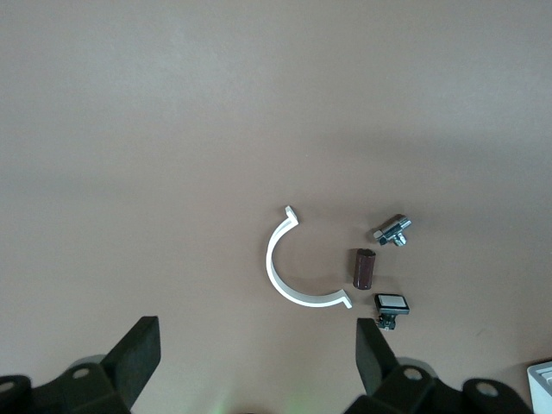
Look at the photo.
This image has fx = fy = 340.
In this image, is point (472, 402) over 3.8 cm away from the camera? Answer in JSON. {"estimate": true}
Depth to point (191, 92), please. (in cm) Answer in JSON. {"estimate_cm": 48.4}
Give me the range from the camera to point (152, 344). (in cm) Answer in JSON. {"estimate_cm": 14.6}
What is the direct line distance between point (472, 402) and point (509, 75) in cm? Answer in JSON. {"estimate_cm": 51.6}
